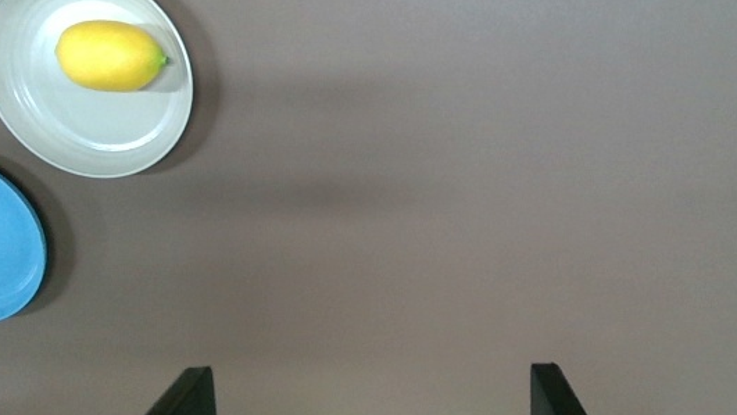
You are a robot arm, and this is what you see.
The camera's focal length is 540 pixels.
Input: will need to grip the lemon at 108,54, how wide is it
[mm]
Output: 60mm
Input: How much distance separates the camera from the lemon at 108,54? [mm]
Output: 458mm
